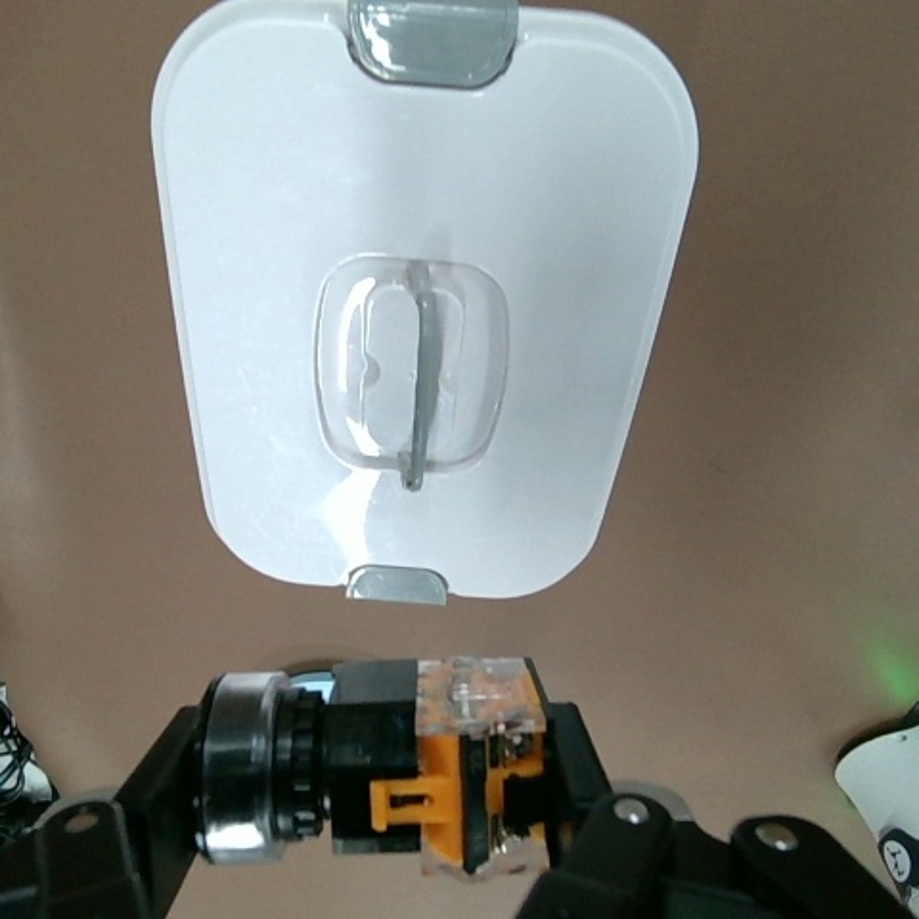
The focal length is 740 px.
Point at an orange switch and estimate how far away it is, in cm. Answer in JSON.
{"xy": [433, 772], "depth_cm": 13.6}
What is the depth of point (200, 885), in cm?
102.0
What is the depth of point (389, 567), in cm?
46.7
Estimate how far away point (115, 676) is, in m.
0.804
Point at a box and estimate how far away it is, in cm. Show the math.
Location: (422, 247)
Endpoints: (172, 300), (662, 305)
Span in the image = sqrt((662 - 172)^2 + (305 - 300)^2) = 490 px
True span ≈ 23.8 cm
Distance from the camera = focal length * true span / span in the image = 740 * 23.8 / 490 = 35.9 cm
